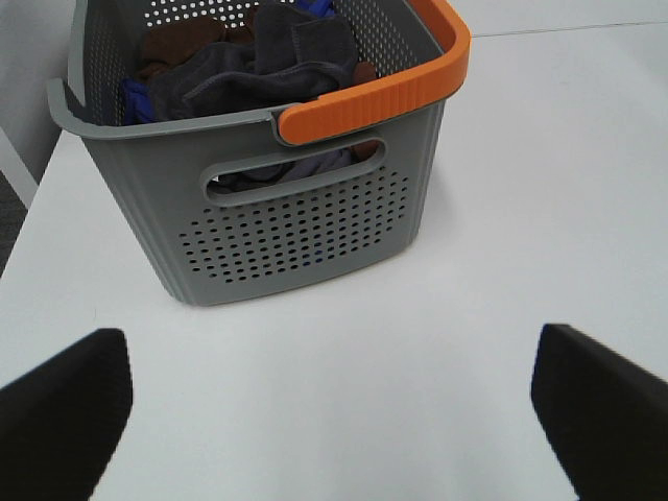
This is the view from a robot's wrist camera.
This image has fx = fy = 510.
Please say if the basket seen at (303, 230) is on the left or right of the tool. left
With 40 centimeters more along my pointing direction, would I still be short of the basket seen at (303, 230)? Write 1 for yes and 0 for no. 0
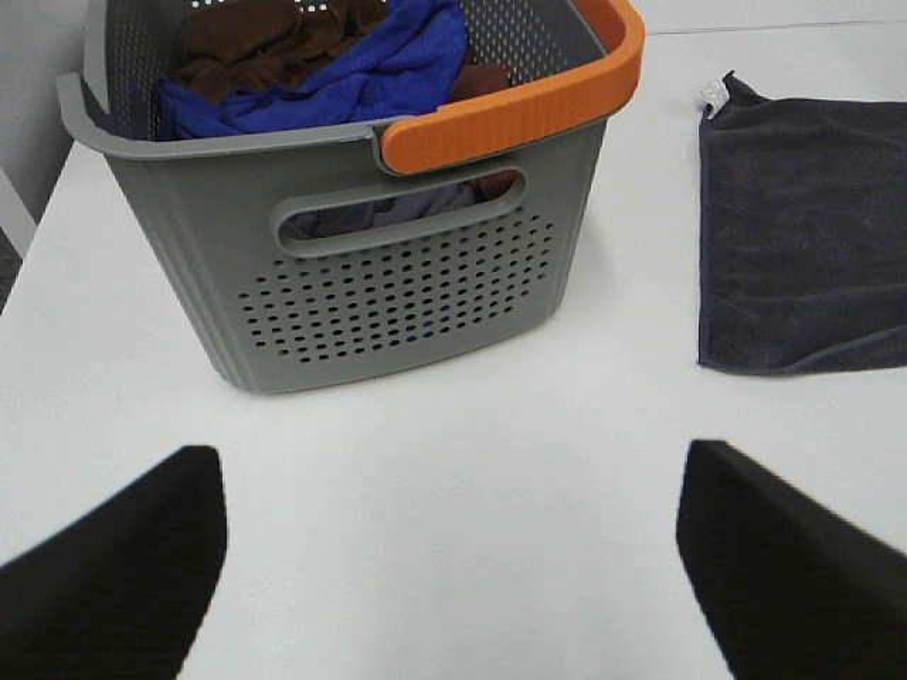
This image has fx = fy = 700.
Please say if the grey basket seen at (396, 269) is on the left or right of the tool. left
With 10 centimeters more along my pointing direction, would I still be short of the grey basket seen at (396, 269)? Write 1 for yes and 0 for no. 1
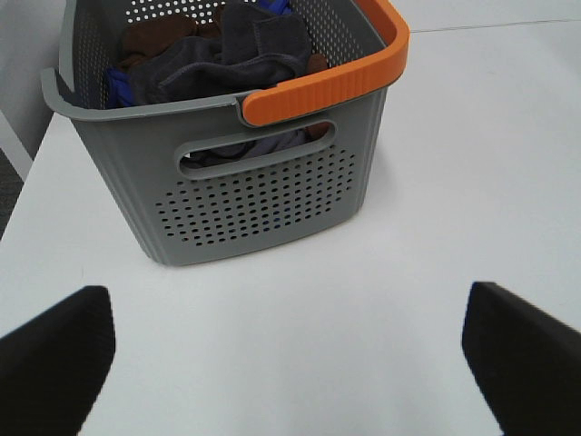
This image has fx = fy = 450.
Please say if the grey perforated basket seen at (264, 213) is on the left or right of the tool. left
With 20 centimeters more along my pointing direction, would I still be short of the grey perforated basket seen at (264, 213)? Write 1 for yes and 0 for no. 1
